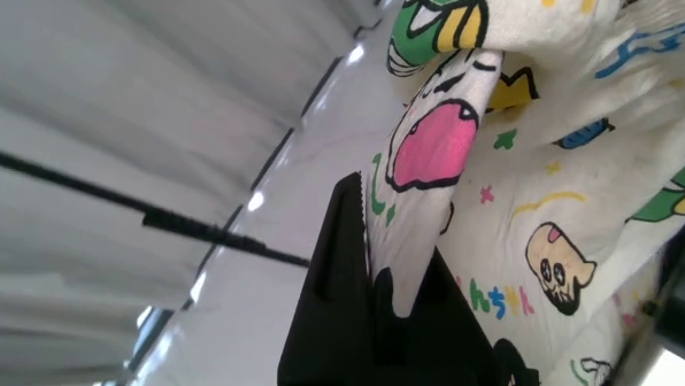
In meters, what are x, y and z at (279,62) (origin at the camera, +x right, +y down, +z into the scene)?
(-0.257, -0.536, 1.526)

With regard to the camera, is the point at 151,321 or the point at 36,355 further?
the point at 151,321

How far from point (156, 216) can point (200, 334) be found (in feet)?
3.63

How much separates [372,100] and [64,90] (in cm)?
103.3

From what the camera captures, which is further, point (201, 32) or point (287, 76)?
point (287, 76)

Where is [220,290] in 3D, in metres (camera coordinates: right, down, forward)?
(-0.531, 0.422, 1.598)

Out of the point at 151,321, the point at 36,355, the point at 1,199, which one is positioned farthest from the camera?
the point at 151,321

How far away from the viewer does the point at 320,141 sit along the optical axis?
61.85 inches

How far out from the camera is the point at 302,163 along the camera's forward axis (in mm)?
1585

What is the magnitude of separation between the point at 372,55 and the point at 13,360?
69.97 inches

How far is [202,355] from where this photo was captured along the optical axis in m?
1.52

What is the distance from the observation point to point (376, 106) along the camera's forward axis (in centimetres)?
146.3

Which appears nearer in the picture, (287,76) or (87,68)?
(87,68)

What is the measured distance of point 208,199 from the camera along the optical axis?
5.152 ft

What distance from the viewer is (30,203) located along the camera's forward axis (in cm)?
115.9

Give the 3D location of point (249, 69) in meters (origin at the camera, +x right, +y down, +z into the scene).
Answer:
(-0.362, -0.484, 1.451)

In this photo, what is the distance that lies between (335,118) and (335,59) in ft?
0.97

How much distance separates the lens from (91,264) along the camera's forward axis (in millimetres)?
1356

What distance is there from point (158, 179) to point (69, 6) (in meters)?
0.61

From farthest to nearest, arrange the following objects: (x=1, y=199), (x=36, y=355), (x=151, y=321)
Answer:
(x=151, y=321) > (x=36, y=355) > (x=1, y=199)

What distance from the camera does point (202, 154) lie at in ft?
4.87

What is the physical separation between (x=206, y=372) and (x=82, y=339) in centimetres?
51.7

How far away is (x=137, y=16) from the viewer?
3.709 feet
